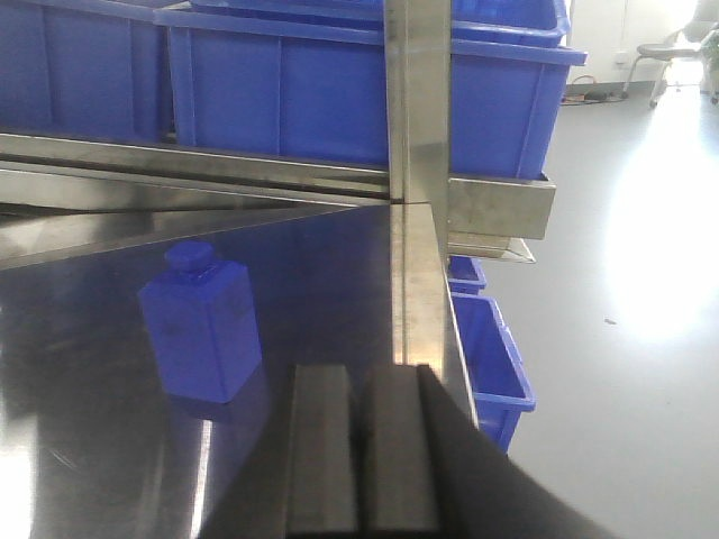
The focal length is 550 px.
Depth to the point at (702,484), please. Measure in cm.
Approx. 110.0 cm.
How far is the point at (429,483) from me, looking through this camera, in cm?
Approx. 8.3 cm.
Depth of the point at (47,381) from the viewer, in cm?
Approx. 34.4 cm.
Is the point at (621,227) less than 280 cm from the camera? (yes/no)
Yes.
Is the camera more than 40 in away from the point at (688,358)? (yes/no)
Yes.
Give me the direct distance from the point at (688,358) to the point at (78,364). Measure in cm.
Approx. 152.2 cm.
